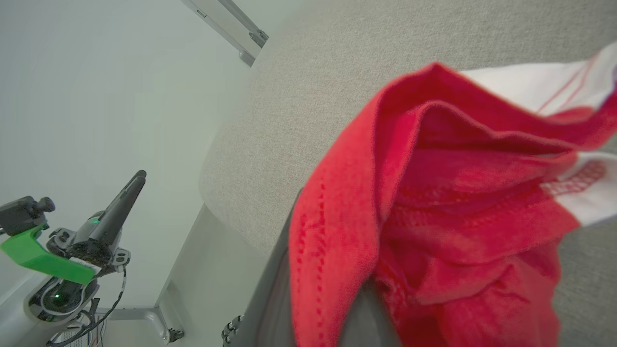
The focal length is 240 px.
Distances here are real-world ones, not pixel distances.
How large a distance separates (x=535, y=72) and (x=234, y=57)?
1.076 meters

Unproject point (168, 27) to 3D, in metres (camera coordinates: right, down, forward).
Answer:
(-0.504, -0.525, 0.846)

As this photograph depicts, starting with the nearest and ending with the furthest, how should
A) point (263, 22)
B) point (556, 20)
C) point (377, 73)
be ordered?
point (556, 20), point (377, 73), point (263, 22)

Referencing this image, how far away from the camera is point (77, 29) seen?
2.223 feet

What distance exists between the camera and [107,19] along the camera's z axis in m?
0.723

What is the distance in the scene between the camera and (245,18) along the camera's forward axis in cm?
101.5

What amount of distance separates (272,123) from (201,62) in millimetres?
777

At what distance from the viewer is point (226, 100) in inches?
39.14

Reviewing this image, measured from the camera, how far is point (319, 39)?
1.136 feet

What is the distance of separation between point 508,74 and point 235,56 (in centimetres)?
106.4

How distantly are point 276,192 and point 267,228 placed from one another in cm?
4.8

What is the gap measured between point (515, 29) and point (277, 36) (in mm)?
386

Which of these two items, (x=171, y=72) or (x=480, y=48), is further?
(x=171, y=72)

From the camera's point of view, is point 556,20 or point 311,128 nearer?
point 556,20

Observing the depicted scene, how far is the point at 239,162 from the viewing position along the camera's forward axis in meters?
0.395

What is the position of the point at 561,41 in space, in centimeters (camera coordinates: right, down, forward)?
(16.8, -8.7, 14.7)

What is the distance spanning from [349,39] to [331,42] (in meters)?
0.031

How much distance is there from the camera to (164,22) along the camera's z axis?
83.4 centimetres

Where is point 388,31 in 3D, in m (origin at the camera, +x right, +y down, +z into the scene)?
(0.088, -0.153, 0.256)

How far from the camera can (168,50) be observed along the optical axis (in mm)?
856

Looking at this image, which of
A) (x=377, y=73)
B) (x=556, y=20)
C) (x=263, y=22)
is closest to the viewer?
(x=556, y=20)

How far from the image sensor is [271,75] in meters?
0.408

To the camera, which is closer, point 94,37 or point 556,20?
point 556,20
